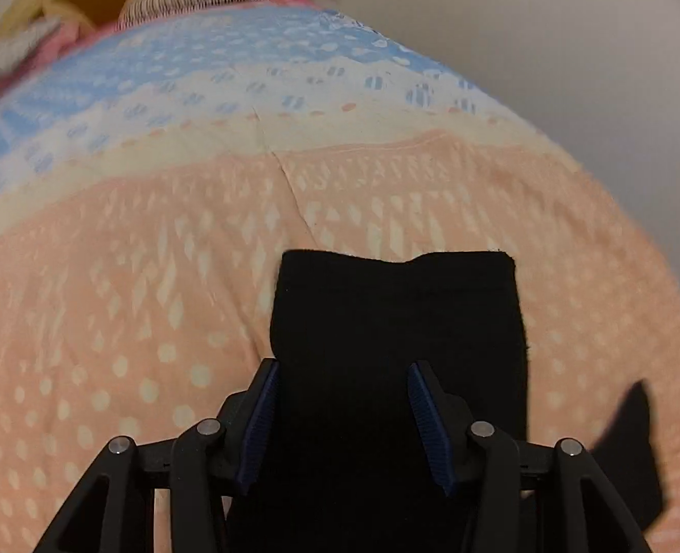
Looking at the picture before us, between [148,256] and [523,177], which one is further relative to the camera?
[523,177]

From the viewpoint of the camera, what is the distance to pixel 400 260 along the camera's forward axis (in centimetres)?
17.5

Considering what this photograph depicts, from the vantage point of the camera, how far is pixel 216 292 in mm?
144

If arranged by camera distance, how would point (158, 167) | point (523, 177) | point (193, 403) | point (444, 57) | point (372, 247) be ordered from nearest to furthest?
1. point (193, 403)
2. point (372, 247)
3. point (158, 167)
4. point (523, 177)
5. point (444, 57)

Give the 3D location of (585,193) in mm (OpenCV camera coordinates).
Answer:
(299, -105, 292)

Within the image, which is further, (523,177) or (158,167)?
(523,177)

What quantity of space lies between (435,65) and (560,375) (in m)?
0.535

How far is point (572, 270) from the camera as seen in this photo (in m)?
0.189

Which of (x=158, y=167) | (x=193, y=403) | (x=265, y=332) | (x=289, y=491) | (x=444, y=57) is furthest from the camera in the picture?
(x=444, y=57)

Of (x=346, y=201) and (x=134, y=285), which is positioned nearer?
(x=134, y=285)

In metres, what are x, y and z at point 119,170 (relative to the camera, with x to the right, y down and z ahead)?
(-0.183, -0.090, 0.206)

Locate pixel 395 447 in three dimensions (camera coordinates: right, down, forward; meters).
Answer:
(0.020, 0.063, 0.104)

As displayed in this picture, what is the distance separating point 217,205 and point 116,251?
0.072 m

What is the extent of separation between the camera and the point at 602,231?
24.5 cm

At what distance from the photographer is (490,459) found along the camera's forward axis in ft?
0.188

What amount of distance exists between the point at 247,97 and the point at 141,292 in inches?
10.07

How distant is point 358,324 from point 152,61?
1.882 ft

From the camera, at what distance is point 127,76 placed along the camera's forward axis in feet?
1.125

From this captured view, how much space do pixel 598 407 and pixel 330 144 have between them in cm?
27.7

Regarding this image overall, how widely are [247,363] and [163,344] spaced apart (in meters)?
0.042

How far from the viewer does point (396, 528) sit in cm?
8.4

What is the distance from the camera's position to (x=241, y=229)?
178 mm

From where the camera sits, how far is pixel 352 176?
0.224 metres
